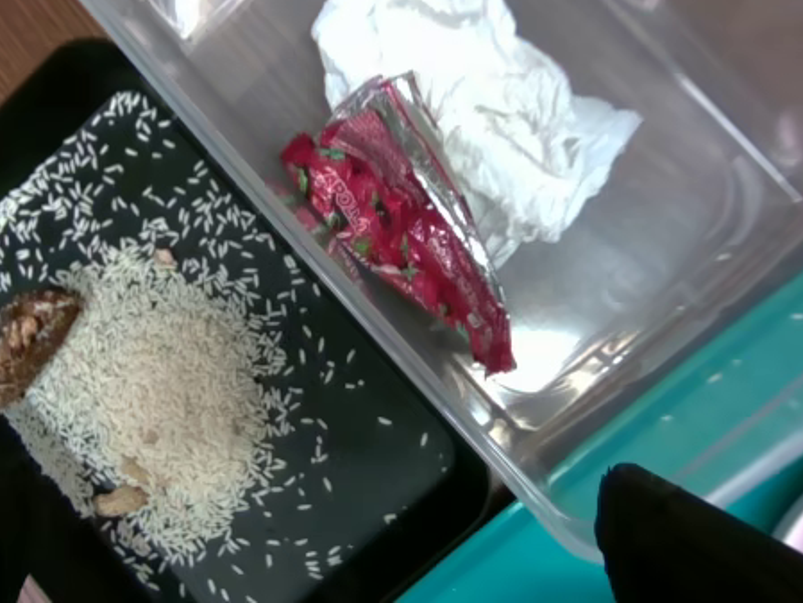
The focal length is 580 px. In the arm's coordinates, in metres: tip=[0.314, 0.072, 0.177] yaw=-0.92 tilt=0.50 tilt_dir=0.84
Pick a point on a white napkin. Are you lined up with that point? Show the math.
White napkin: pixel (415, 20)
Going straight down, the gripper lands at: (360, 367)
Offset right in the image ≈ 0.023 m
Offset up in the image ≈ 0.146 m
Image right, in the arm's axes = (cos(yaw), sin(yaw)) = (cos(-0.92), sin(-0.92)) = (0.606, -0.796)
Image up, in the arm's axes = (-sin(yaw), cos(yaw)) = (0.796, 0.606)
Move = offset right · image right + offset up · image up = 0.023 · (0.606, -0.796) + 0.146 · (0.796, 0.606) = (0.130, 0.070) m
Goal = tip + move = (0.314, 0.072) + (0.130, 0.070) = (0.444, 0.142) m
Length of the move = √(0.130² + 0.070²) = 0.148 m
Lined up (within 0.02 m)? 0.148 ≥ 0.02, so no
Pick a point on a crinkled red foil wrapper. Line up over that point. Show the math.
Crinkled red foil wrapper: pixel (367, 172)
Going straight down, the gripper lands at: (360, 367)
Offset right in the image ≈ 0.004 m
Offset up in the image ≈ 0.085 m
Image right, in the arm's axes = (cos(yaw), sin(yaw)) = (cos(-0.92), sin(-0.92)) = (0.606, -0.796)
Image up, in the arm's axes = (-sin(yaw), cos(yaw)) = (0.796, 0.606)
Move = offset right · image right + offset up · image up = 0.004 · (0.606, -0.796) + 0.085 · (0.796, 0.606) = (0.070, 0.048) m
Goal = tip + move = (0.314, 0.072) + (0.070, 0.048) = (0.384, 0.120) m
Length of the move = √(0.070² + 0.048²) = 0.085 m
Lined up to begin with (within 0.02 m)? 0.085 ≥ 0.02, so no
